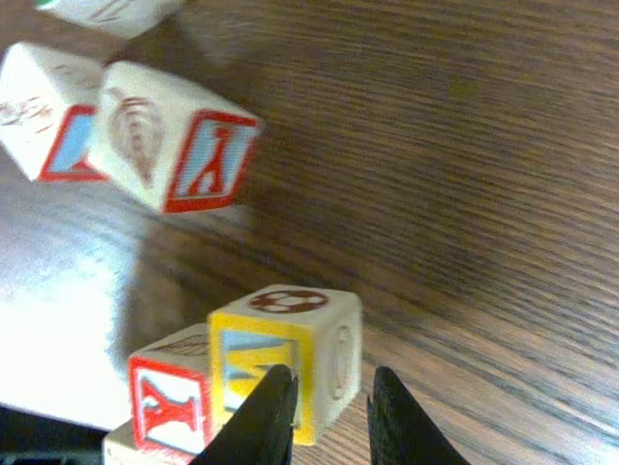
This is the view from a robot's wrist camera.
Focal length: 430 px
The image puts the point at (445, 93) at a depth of 4.3 inches.
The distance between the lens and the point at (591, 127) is 3.7 inches.
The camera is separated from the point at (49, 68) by 5.2 inches.
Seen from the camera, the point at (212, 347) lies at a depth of 4.4 inches.
